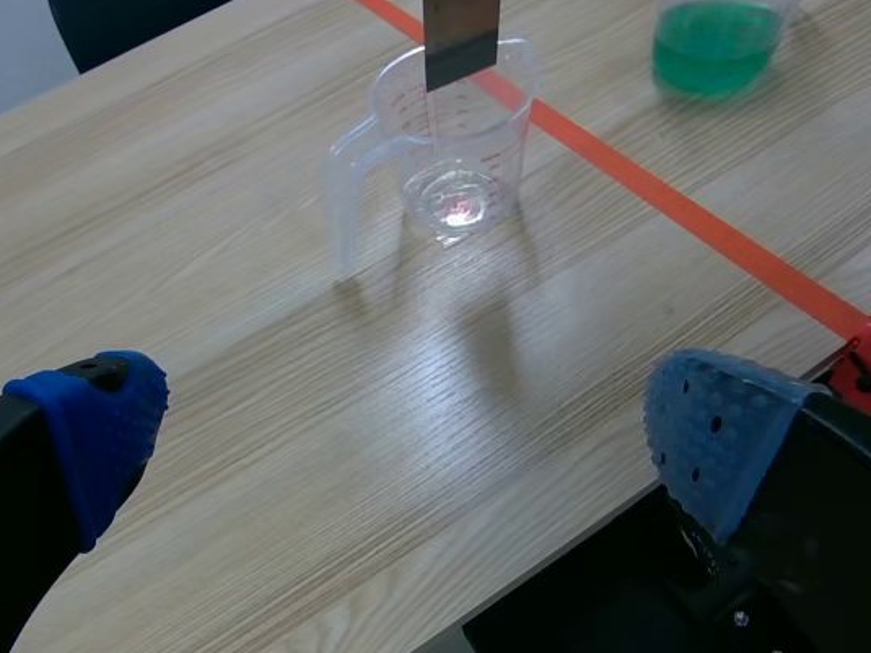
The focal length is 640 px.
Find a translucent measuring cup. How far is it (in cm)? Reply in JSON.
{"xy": [453, 144], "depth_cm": 32.7}
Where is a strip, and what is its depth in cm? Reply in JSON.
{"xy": [764, 266], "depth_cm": 34.3}
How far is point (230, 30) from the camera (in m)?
0.599
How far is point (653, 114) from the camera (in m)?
0.426
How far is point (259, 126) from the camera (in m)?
0.505
